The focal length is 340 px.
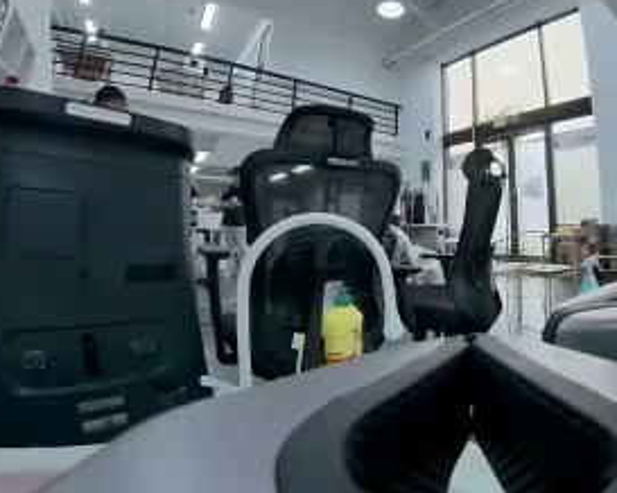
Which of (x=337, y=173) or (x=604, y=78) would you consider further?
(x=604, y=78)

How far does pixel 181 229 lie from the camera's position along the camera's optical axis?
2.830ft

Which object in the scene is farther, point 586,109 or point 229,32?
point 229,32

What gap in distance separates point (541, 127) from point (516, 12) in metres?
2.014

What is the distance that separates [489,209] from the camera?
1268mm

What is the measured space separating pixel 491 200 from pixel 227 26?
225.02 inches

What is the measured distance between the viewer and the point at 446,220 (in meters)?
5.999

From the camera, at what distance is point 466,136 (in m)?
5.542

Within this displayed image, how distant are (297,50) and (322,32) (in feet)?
1.981

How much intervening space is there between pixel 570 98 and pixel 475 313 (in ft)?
14.939

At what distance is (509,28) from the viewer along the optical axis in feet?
14.098

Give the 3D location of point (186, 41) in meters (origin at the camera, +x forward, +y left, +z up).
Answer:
(5.250, 2.202, 3.094)

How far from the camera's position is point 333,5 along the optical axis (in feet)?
17.922

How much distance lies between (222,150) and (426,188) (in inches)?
144.92

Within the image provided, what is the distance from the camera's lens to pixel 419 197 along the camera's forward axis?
620.5 centimetres

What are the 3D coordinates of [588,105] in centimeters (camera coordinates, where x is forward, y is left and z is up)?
(334.1, -378.5, 196.2)

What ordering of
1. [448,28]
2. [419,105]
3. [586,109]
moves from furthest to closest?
1. [419,105]
2. [448,28]
3. [586,109]

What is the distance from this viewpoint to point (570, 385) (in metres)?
0.061

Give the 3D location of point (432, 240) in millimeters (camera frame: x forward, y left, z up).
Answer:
(5748, -2116, 59)

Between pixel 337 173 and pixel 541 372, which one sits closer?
pixel 541 372

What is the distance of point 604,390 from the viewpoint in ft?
0.181

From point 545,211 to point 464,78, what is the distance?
3162 mm

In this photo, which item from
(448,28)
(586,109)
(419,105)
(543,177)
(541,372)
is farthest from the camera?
(419,105)
